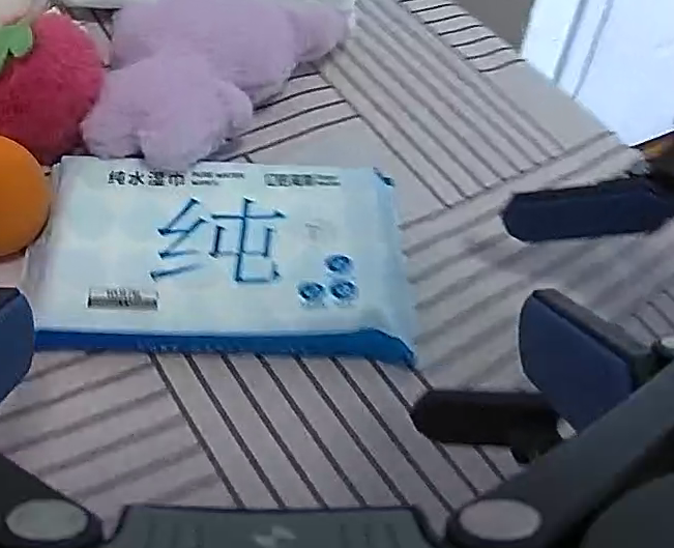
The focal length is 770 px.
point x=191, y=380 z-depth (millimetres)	234
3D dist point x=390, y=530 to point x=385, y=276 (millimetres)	190
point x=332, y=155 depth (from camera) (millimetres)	305
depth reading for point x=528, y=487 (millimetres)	72
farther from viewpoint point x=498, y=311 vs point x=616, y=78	point x=616, y=78
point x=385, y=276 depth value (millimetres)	251
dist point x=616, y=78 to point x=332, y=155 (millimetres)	955
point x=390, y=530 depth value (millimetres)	63
